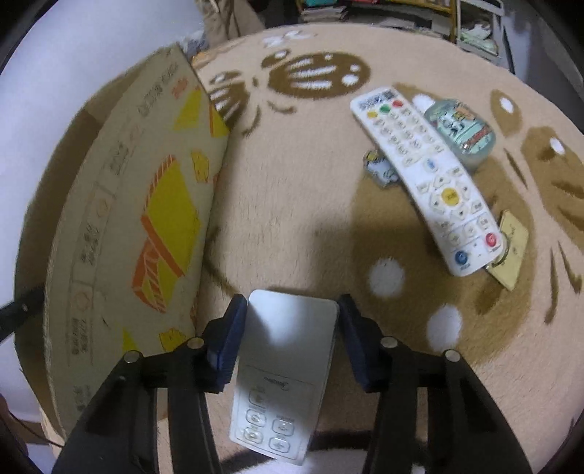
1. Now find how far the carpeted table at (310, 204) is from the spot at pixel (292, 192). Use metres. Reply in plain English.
As the crow flies, the spot at pixel (292, 192) to the carpeted table at (310, 204) is 0.016 m.
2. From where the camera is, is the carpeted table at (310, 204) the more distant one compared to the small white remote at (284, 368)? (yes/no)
yes
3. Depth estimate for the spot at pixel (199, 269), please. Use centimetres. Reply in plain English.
In camera coordinates, the spot at pixel (199, 269) has a depth of 15.1 cm.
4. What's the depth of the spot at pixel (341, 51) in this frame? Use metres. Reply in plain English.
The z-distance from the camera to the spot at pixel (341, 51) is 0.201 m.
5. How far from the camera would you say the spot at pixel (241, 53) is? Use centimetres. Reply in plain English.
From where the picture was taken, the spot at pixel (241, 53) is about 27.5 cm away.
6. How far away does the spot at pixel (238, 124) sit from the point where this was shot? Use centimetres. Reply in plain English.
The z-distance from the camera to the spot at pixel (238, 124) is 19.3 cm.
